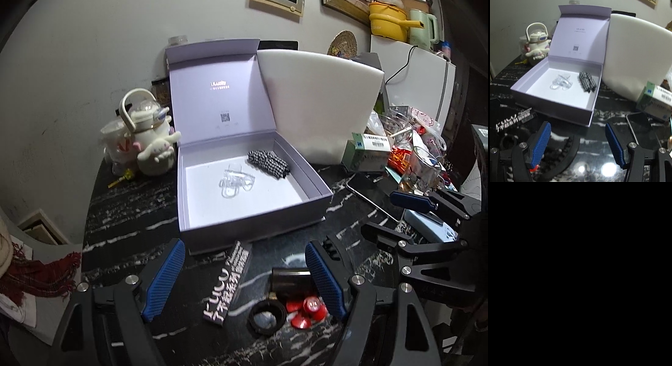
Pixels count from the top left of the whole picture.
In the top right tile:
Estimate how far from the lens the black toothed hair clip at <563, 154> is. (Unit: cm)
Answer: 17.6 centimetres.
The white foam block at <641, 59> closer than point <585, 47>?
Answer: Yes.
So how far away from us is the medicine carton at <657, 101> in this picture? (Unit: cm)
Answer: 23.8 centimetres.
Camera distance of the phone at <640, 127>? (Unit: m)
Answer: 0.241 metres.
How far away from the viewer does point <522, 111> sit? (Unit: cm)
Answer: 23.8 centimetres.
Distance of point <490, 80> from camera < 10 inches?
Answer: No.
